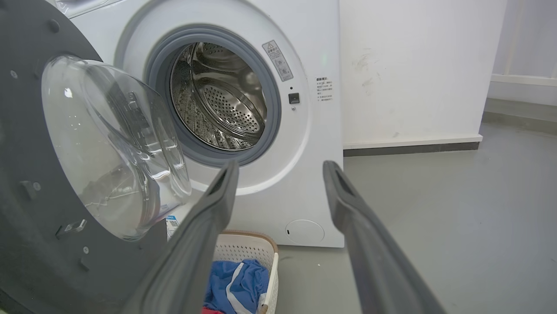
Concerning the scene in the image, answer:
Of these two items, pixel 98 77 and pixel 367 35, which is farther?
pixel 367 35

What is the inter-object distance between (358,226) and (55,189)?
0.862 feet

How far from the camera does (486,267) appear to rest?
0.537 m

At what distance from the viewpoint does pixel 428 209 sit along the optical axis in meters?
0.740

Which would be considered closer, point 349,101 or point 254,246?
point 254,246

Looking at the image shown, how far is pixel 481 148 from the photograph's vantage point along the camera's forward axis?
987mm

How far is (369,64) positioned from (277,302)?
928 mm

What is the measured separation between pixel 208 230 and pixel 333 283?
0.626m

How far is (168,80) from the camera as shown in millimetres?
561

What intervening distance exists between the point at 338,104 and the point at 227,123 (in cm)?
58.9

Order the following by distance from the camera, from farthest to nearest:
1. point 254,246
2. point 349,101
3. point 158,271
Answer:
point 349,101 → point 254,246 → point 158,271

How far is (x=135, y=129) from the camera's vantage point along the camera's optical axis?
315mm

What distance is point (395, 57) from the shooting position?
0.870 meters

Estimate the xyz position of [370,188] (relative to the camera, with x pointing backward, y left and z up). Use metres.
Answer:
(-0.895, -0.396, -0.135)

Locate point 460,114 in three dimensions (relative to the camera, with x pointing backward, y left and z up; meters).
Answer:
(-0.927, -0.819, 0.181)

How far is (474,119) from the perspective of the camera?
0.924m

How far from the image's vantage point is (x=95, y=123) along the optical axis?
0.851 feet

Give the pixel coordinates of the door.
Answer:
(26, 174)
